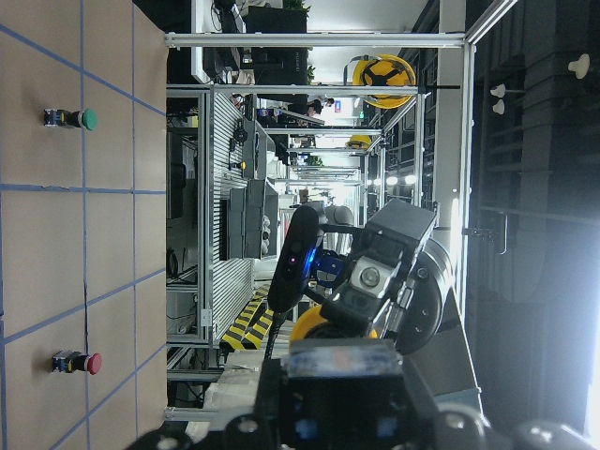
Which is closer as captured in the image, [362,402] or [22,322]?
[362,402]

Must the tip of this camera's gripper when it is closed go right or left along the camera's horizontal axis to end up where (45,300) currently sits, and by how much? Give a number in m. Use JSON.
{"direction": "left", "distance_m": 0.471}

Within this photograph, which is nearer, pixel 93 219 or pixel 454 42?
pixel 93 219

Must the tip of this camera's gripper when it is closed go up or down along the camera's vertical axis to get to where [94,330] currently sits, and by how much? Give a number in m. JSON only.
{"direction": "down", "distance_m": 0.169}

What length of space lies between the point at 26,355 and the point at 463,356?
70.2 cm

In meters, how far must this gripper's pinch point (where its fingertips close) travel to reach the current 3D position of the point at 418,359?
0.252

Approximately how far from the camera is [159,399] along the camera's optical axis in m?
1.364

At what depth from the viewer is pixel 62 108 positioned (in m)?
0.813

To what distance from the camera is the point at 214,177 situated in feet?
6.705

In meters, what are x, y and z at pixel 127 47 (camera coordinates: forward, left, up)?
(1.074, 0.434, 0.444)

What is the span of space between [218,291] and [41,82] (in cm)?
152.4

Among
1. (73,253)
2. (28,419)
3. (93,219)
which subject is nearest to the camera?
(28,419)

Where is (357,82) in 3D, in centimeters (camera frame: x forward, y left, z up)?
(220.7, -27.9, 73.5)

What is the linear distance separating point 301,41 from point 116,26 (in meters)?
0.563

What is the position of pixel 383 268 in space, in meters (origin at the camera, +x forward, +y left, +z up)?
(0.255, -0.048, -0.024)

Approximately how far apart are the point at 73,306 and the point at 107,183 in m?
0.286

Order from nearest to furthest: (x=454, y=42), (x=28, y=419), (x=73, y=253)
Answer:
(x=28, y=419)
(x=73, y=253)
(x=454, y=42)

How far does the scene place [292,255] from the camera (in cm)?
33.7

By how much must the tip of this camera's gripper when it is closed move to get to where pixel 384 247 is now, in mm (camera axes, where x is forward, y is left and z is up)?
(96, -36, 45)

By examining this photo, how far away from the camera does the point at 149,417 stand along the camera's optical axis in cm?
127.8

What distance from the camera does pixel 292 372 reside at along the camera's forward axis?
0.403 ft

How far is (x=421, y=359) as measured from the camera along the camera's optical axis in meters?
0.388

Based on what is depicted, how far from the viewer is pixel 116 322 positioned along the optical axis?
1057 mm

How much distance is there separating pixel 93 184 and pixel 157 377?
682mm

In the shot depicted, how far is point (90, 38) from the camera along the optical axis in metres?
0.904

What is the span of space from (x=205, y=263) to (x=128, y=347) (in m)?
0.897

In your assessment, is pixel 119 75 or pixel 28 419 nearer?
pixel 28 419
